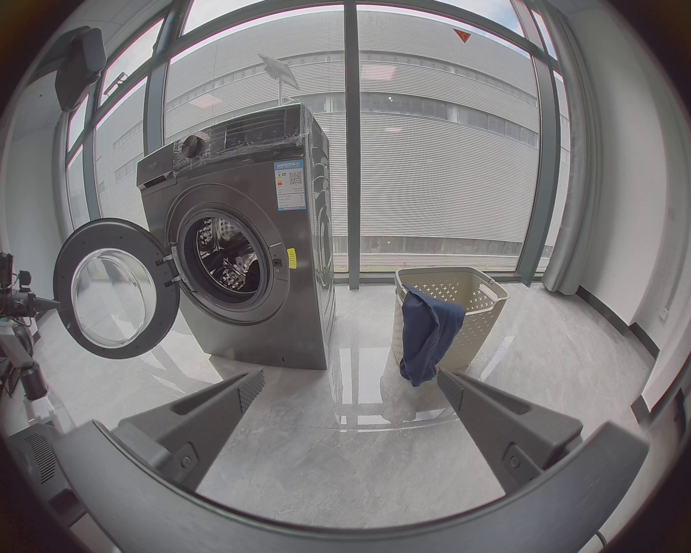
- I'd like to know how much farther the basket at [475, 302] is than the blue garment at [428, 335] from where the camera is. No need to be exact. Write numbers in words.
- Twenty-three centimetres.
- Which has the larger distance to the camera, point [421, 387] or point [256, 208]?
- Point [421, 387].
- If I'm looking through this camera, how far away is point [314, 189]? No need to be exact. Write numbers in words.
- Forty-three centimetres.
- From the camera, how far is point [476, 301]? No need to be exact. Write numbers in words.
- Sixty-eight centimetres.
